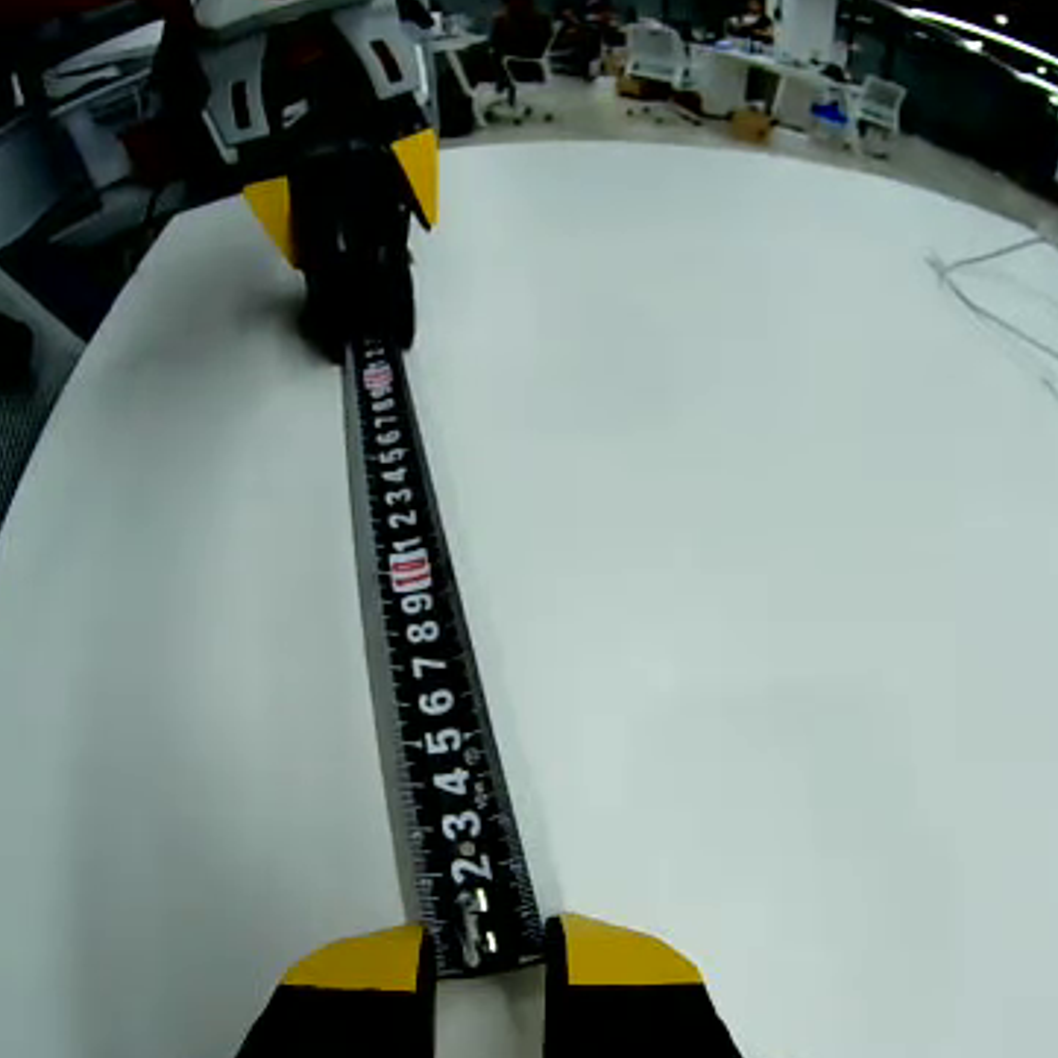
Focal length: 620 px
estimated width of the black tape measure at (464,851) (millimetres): 25
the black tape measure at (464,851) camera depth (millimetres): 123
